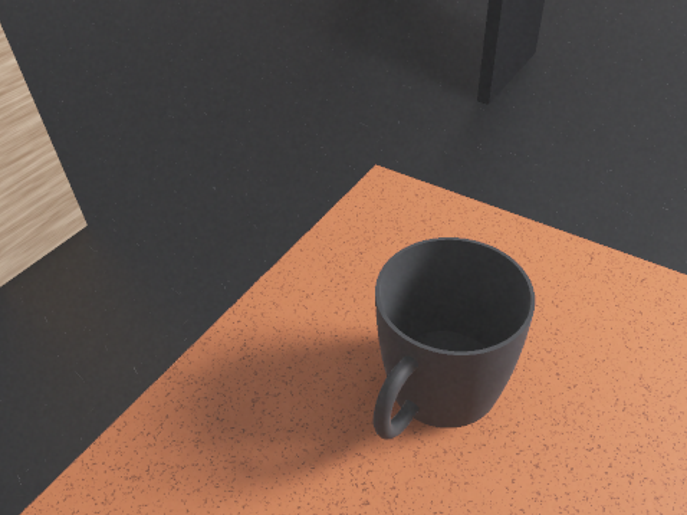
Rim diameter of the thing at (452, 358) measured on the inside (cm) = 9
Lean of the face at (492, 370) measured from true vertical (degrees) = 3
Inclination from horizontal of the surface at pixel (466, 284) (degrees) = 85
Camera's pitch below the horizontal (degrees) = 44
